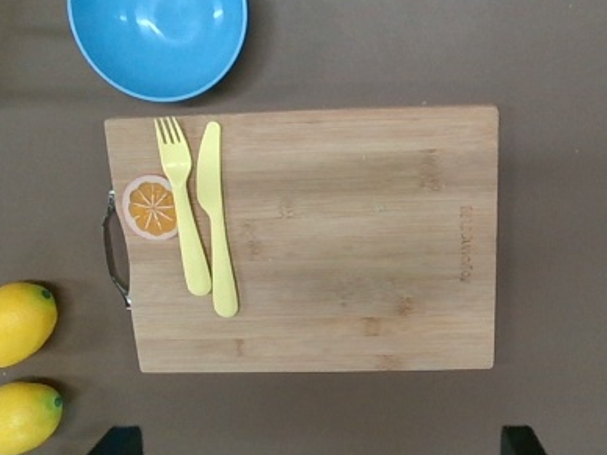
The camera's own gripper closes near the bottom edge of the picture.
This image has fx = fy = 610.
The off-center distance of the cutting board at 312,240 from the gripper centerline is 34 mm left.
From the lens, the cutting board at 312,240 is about 530 mm away.
